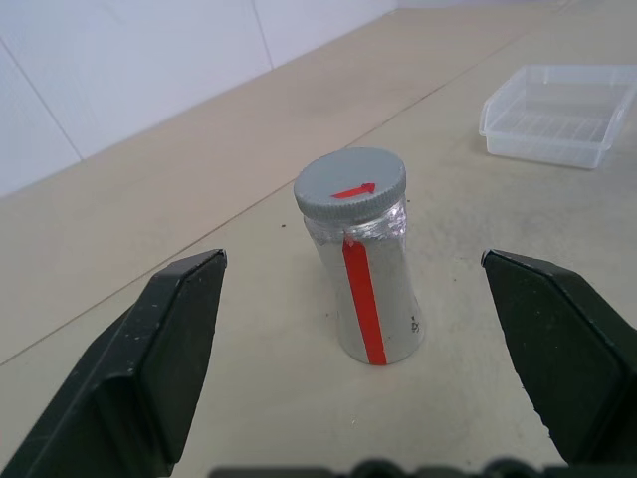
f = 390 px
**Question:** Distance of the spot at pixel (241, 224) from the lens?
**Answer:** 35.2 centimetres

**Question:** depth from camera for the spot at pixel (491, 257)
**Answer:** 10.0 centimetres

**Question:** Which is the more distant of the spot at pixel (317, 338) and the spot at pixel (409, 408)?
**Answer:** The spot at pixel (317, 338)

**Question:** Tell me which of the spot at pixel (418, 396) and the spot at pixel (66, 119) sits nearer to the lens.
**Answer:** The spot at pixel (418, 396)

**Question:** Length of the straight line joining the spot at pixel (241, 224) and the spot at pixel (317, 338)?
**Answer:** 15.4 centimetres

**Question:** Tell me the distance from the camera to the spot at pixel (118, 134).
**Answer:** 63.9 centimetres

**Question:** I need the actual distance from the spot at pixel (491, 257) to the spot at pixel (118, 134), not the on-screen one.
**Answer:** 67.9 centimetres

